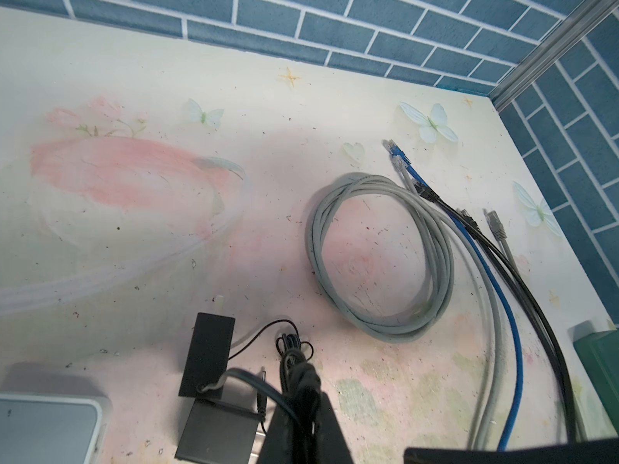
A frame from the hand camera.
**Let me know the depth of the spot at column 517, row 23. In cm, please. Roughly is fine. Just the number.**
49

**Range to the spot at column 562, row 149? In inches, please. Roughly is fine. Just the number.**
21

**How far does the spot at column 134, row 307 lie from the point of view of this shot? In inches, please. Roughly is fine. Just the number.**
8

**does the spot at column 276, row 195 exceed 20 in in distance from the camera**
No

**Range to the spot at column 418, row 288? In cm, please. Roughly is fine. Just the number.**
32

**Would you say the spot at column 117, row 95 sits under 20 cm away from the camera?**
No

